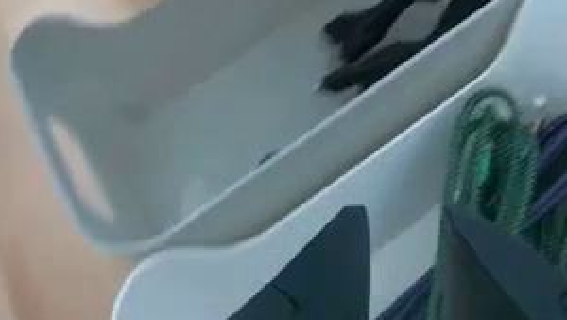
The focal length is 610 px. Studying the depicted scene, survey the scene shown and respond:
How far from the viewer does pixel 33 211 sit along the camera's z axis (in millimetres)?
326

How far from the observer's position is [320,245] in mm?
86

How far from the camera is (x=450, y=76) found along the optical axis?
8.18 inches

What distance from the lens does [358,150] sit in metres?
0.206

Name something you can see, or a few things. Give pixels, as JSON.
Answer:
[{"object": "coiled green cable", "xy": [501, 167]}]

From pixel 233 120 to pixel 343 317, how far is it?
248 millimetres

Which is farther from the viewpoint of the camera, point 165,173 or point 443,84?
point 165,173

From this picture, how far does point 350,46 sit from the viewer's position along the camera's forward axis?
0.916ft

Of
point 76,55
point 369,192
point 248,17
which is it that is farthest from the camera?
point 248,17

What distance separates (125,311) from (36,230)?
155 mm

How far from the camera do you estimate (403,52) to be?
0.254 metres

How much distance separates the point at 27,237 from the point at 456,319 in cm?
26.9

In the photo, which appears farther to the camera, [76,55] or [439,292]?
[76,55]

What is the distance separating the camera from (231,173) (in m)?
0.293

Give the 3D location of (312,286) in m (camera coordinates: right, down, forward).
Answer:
(0.004, 0.015, 0.073)

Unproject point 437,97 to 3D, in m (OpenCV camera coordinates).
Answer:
(0.055, -0.022, 0.211)

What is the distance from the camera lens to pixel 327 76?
281 mm

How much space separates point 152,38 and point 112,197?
86 millimetres
